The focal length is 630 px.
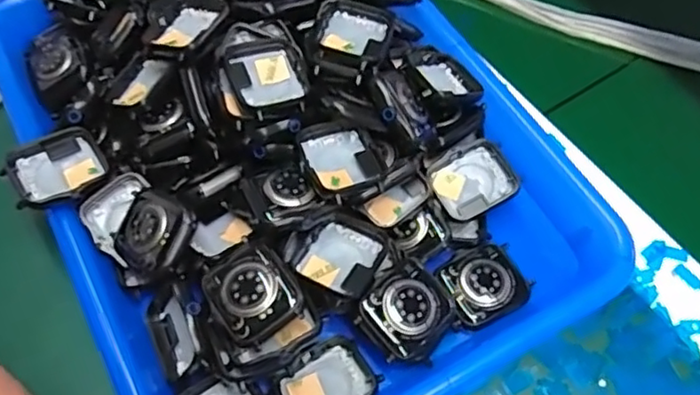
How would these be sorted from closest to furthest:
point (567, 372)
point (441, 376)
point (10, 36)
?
point (441, 376), point (567, 372), point (10, 36)

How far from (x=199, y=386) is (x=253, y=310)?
4.7 cm

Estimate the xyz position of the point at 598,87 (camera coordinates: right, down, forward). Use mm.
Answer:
(164, -72, 413)

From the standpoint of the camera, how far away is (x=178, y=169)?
0.339m

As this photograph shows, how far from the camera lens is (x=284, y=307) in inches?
10.89

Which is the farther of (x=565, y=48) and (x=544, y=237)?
(x=565, y=48)

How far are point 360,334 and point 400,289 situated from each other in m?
0.033

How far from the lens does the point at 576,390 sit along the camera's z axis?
30.3 cm

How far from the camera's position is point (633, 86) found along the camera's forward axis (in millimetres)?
408

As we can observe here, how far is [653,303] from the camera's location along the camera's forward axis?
0.326m

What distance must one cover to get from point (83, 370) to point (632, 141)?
0.364 meters

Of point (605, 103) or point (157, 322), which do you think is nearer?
point (157, 322)

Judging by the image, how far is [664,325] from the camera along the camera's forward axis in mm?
321

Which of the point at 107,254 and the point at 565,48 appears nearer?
the point at 107,254

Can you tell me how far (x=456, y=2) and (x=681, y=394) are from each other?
286mm

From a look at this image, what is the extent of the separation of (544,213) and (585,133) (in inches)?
4.74

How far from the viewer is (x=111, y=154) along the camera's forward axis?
328mm

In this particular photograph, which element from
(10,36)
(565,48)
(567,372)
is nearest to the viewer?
(567,372)

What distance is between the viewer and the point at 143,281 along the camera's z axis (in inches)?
12.05

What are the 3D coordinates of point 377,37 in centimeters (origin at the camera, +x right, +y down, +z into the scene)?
(1.5, -8.7, 34.1)

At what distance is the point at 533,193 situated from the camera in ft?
1.119

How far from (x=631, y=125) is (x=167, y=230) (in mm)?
306

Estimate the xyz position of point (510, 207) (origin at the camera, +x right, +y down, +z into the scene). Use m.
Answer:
(0.087, 0.006, 0.340)
